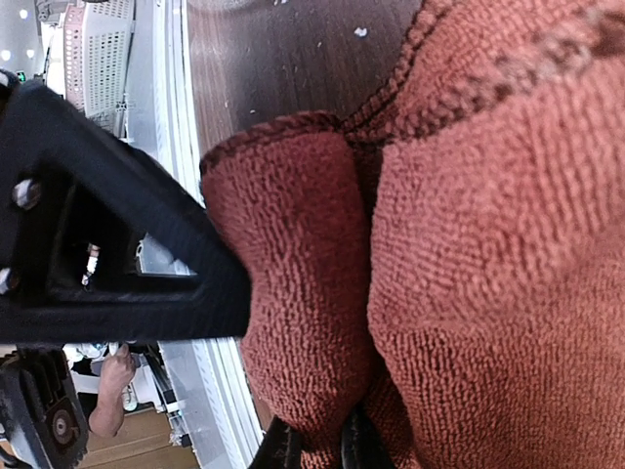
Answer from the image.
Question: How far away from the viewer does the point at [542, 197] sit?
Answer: 1.6 in, roughly.

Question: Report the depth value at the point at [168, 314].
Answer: Roughly 2.8 in.

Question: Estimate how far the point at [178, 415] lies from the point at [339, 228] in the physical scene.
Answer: ~30.4 in

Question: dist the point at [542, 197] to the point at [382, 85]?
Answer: ~2.0 in

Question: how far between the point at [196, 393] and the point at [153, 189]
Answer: 15.1 in

